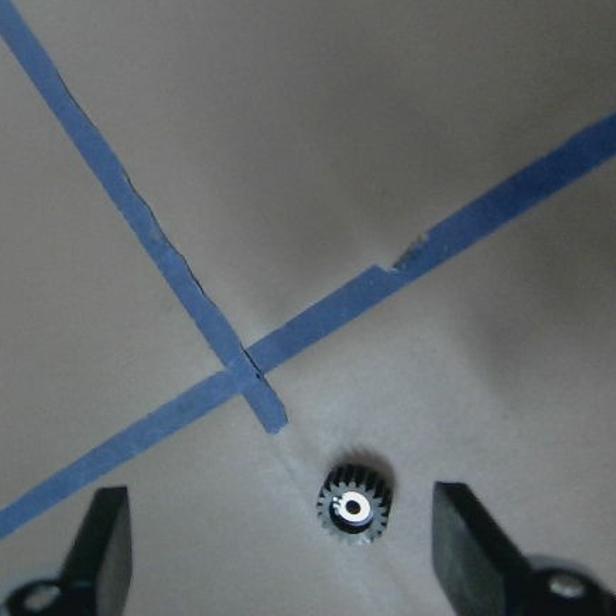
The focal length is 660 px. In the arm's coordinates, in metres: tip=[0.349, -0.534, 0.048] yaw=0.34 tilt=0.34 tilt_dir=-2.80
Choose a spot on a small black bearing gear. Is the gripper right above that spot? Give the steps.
Small black bearing gear: pixel (355, 496)
Going straight down, the gripper lands at: (321, 440)
Error right in the image ≈ 0.011 m
Error up in the image ≈ -0.016 m
Image right, in the arm's axes = (cos(yaw), sin(yaw)) = (cos(0.34), sin(0.34)) = (0.943, 0.333)
Image up, in the arm's axes = (-sin(yaw), cos(yaw)) = (-0.333, 0.943)
Move = error right · image right + error up · image up = 0.011 · (0.943, 0.333) + (-0.016) · (-0.333, 0.943) = (0.016, -0.011) m
Target = tip + move = (0.349, -0.534) + (0.016, -0.011) = (0.365, -0.545) m
Distance to move = √(0.016² + (-0.011)²) = 0.019 m
Lined up (within 0.02 m)? 0.019 < 0.02, so yes
